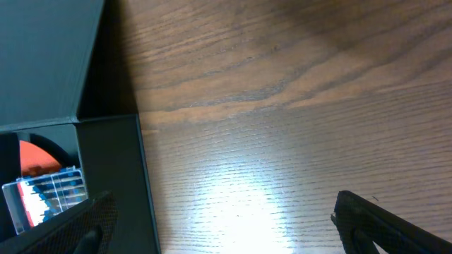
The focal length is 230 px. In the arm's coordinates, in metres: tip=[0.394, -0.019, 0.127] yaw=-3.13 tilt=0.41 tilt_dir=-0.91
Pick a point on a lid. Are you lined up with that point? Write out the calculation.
Lid: at (47, 27)
Going straight down, the gripper lands at: (260, 147)
Offset right in the picture ≈ -0.227 m
Offset up in the picture ≈ 0.125 m
Picture right, in the arm's axes = (cos(yaw), sin(yaw)) = (cos(-3.13), sin(-3.13)) = (-1.000, -0.012)
Picture up, in the arm's axes = (-sin(yaw), cos(yaw)) = (0.012, -1.000)
Move = offset right · picture right + offset up · picture up = -0.227 · (-1.000, -0.012) + 0.125 · (0.012, -1.000) = (0.229, -0.122) m
Target = tip + move = (0.394, -0.019) + (0.229, -0.122) = (0.623, -0.141) m
Length of the move = √(0.229² + (-0.122)²) = 0.259 m
Lined up (within 0.02 m)? 0.259 ≥ 0.02, so no
